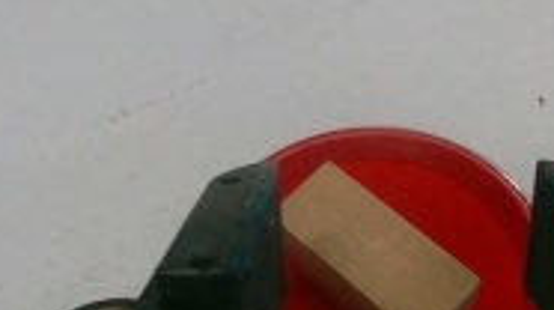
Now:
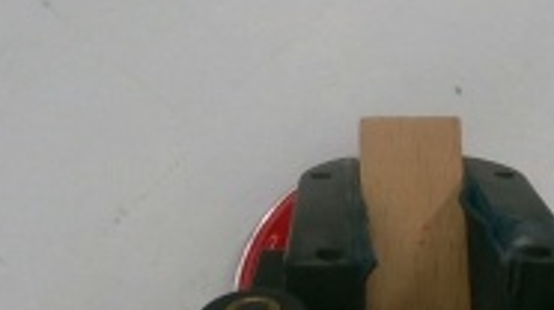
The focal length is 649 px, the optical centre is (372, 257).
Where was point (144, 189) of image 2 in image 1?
[156, 96]
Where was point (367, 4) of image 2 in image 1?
out of view
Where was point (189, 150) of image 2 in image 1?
[220, 72]
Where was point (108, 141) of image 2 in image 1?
[140, 38]
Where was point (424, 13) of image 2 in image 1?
[530, 11]
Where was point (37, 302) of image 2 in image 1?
out of view
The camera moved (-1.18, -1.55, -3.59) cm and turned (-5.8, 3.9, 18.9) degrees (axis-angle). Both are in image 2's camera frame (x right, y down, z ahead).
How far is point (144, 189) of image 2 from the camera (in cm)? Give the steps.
Same point in image 1: (156, 96)
Lens distortion: small
With the camera's turn undone = (156, 96) rotated by (5.8, -3.9, -18.9) degrees = (46, 111)
Parallax in x = 46 - 144 = -98 px
Pixels from centre = 46 - 372 = -326 px
Depth = (focal length * move right - pixels from centre * move ahead) / parallax = (649 * (-1.18) - (-326) * (-3.59)) / (-98) = (-765.82 - 1170.34) / (-98) = -1936.16 / (-98) = 19.8 cm
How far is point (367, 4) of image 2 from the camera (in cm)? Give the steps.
Same point in image 1: out of view, so can't triangulate
Depth by eye ~ 21.1 cm
